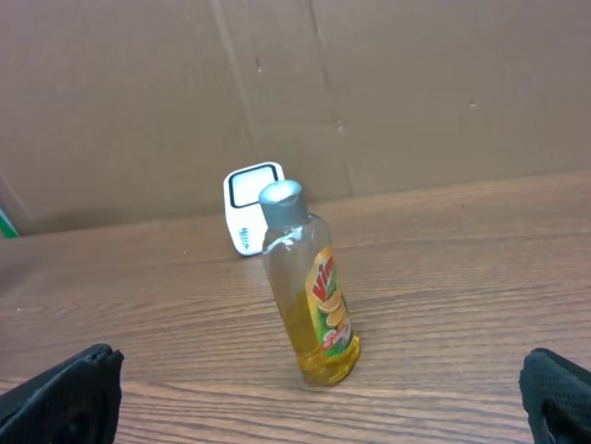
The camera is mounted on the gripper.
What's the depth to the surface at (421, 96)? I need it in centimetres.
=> 54.7 centimetres.
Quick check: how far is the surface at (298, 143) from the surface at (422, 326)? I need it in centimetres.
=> 38.2 centimetres.
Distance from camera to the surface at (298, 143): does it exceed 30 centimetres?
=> Yes.
